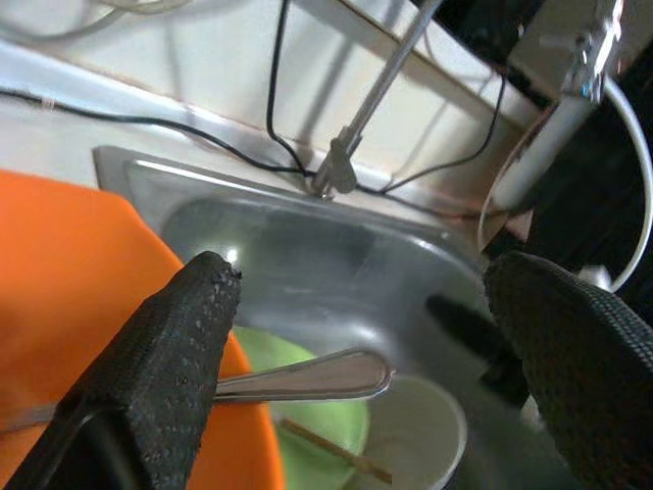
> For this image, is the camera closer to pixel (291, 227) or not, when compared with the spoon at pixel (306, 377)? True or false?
false
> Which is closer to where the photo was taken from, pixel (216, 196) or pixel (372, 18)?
pixel (216, 196)
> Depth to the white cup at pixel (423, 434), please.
0.430m
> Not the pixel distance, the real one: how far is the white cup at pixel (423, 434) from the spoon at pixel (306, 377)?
0.343m
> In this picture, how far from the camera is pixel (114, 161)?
0.343m
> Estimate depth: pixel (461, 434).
0.407m
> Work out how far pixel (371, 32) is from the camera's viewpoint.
0.491m
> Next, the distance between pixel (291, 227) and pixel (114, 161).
0.193m
